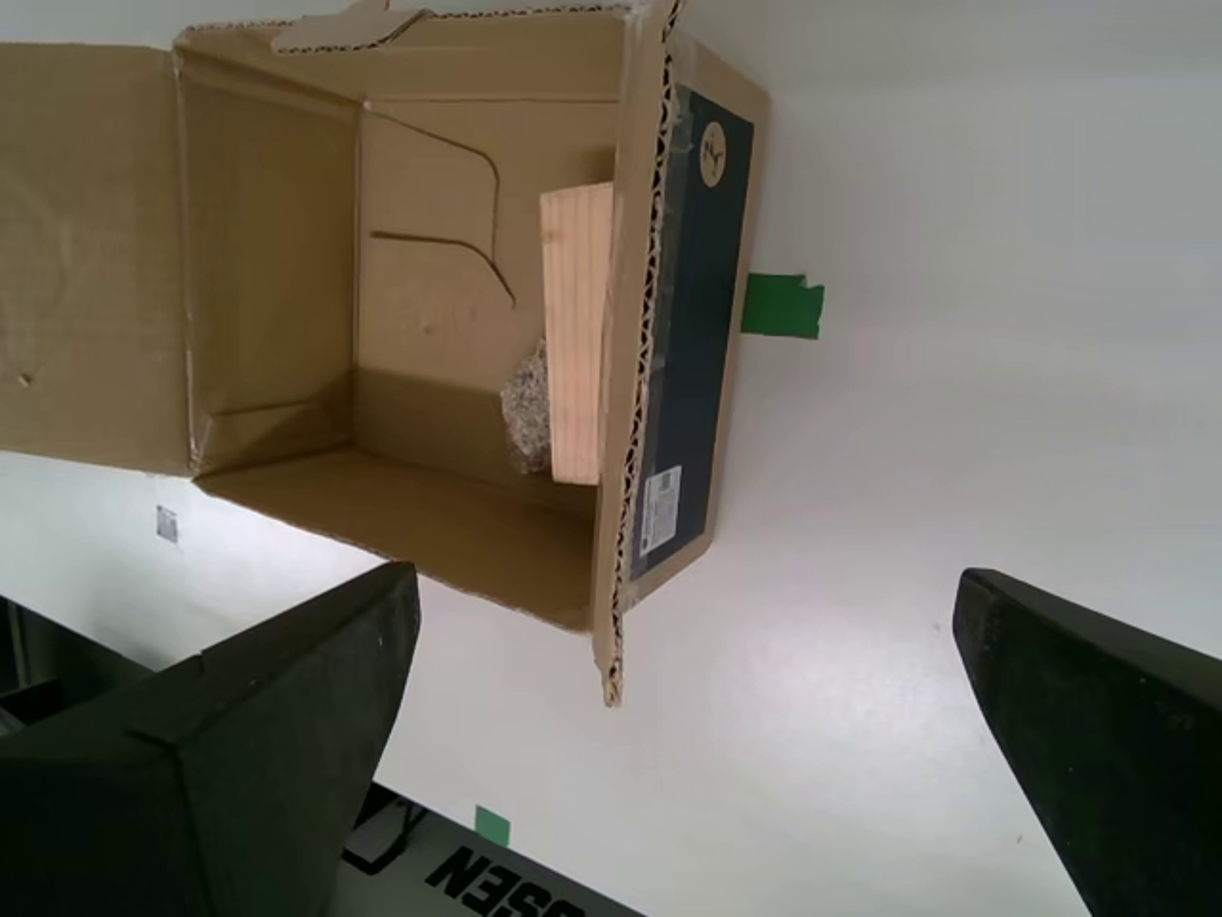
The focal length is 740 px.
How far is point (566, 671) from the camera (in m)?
0.408
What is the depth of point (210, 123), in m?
0.330
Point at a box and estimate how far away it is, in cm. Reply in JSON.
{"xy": [273, 262], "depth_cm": 37.4}
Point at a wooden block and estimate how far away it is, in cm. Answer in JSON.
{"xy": [575, 214], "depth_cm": 30.3}
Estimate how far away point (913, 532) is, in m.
0.308
